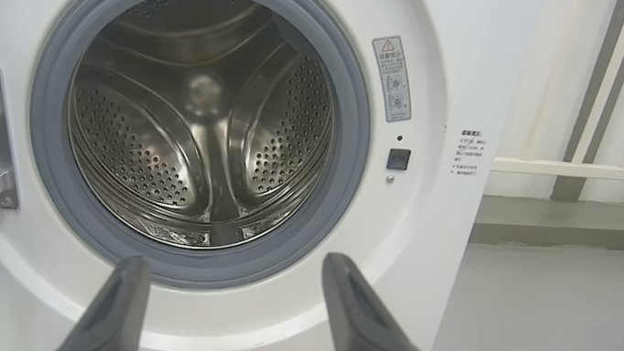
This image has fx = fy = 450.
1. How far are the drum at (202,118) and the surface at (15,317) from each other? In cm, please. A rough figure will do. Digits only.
47
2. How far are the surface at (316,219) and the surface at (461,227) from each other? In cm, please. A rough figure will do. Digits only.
16
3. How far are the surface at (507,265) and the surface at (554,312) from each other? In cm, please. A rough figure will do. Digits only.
24
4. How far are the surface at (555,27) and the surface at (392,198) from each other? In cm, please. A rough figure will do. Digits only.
136
